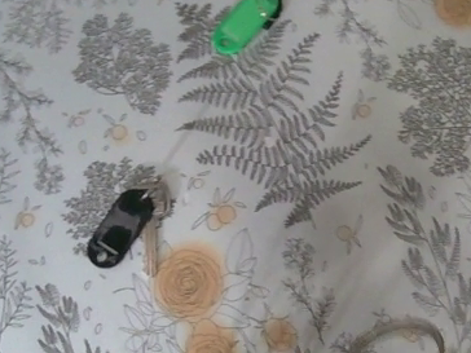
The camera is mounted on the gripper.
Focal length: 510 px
> Which way should the camera pan to push the black key near (119, 229) further from the centre of the view, left or right?
right
> Measuring horizontal pixel position from the image's left edge, is the green key near (246, 21) farther from that edge than the black key near (119, 229)?
yes
